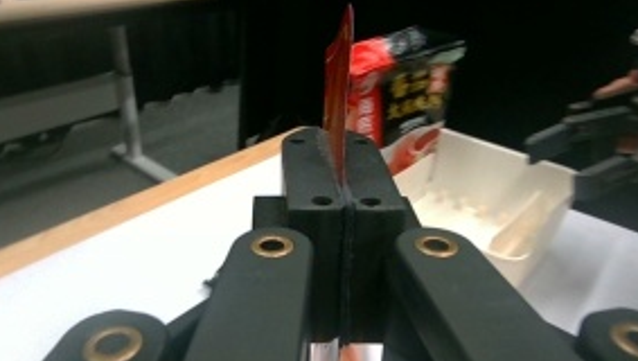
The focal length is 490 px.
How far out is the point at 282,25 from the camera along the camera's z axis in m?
1.571

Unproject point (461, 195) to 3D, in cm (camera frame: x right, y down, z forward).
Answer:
(17.1, 1.8, 60.4)

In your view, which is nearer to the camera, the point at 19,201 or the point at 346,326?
the point at 346,326

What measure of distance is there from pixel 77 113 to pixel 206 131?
2.190 ft

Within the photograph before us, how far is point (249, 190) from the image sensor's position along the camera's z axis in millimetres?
629

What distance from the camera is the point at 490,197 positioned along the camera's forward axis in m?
0.578

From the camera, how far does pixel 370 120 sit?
521 millimetres

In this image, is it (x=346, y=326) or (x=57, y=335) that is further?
(x=57, y=335)

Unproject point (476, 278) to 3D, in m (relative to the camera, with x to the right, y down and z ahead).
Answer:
(0.022, 0.014, 0.069)

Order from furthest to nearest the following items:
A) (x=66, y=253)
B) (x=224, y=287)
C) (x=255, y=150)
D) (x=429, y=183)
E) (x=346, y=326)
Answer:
(x=255, y=150)
(x=429, y=183)
(x=66, y=253)
(x=346, y=326)
(x=224, y=287)

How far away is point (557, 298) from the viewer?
1.578ft

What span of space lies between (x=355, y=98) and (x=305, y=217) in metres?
0.419

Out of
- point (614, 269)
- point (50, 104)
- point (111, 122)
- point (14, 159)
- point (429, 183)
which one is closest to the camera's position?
point (614, 269)

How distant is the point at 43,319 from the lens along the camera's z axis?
41.3 centimetres

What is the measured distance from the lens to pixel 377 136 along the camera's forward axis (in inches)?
21.02

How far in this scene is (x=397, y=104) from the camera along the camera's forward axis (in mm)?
534

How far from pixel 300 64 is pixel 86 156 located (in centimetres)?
109.0

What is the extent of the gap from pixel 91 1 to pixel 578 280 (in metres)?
1.305

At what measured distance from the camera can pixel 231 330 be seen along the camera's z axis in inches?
2.30

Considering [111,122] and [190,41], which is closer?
[111,122]

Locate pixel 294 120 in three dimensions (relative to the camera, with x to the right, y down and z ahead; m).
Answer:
(-0.089, -0.208, 1.713)

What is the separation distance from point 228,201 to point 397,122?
224 millimetres

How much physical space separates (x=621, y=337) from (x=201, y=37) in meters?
2.789
